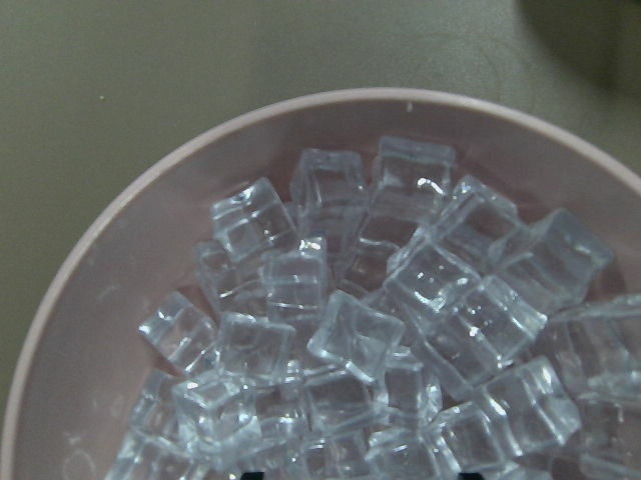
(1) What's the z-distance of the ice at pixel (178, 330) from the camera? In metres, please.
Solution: About 0.163 m.
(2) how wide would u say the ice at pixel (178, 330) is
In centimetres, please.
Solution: Looks like 2.4 cm.
